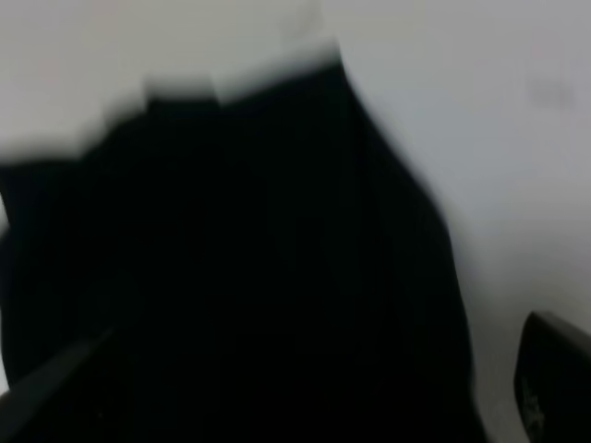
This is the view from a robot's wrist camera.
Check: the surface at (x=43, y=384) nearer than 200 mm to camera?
Yes
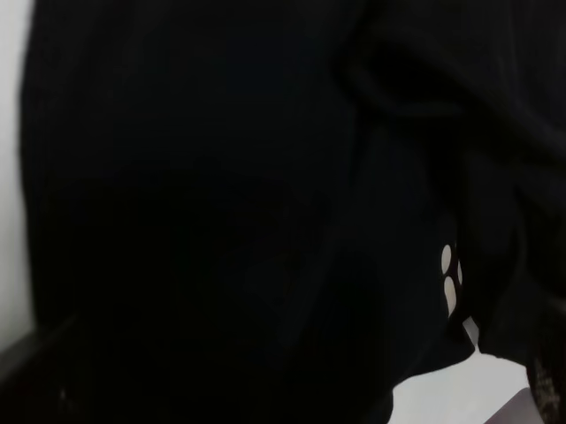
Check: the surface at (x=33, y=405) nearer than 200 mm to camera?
Yes
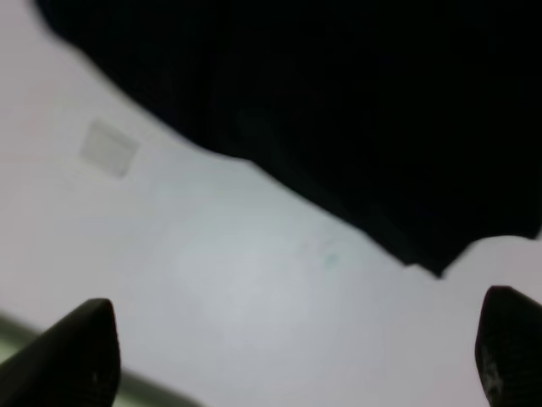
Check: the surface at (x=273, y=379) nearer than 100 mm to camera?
No
